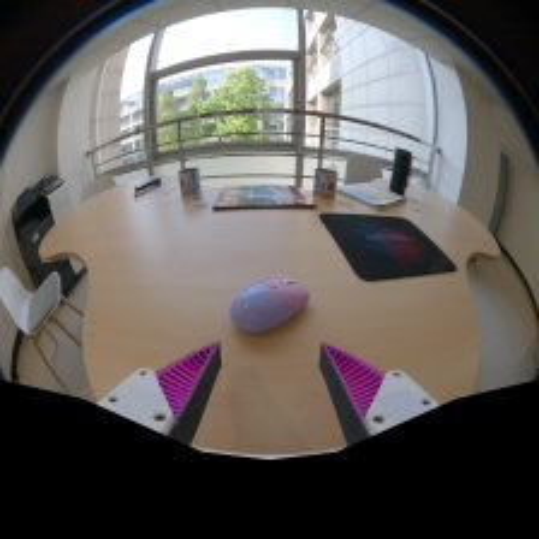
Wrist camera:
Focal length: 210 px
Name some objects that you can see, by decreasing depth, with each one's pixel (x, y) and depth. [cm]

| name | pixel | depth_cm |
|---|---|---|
| white chair | [359, 169] | 132.7 |
| magazine | [371, 193] | 66.2 |
| black cylindrical speaker | [403, 160] | 65.3 |
| small printed box | [188, 181] | 60.4 |
| magazine | [234, 196] | 59.0 |
| small printed box | [326, 181] | 56.6 |
| black mouse pad | [376, 246] | 38.7 |
| purple computer mouse | [265, 304] | 22.8 |

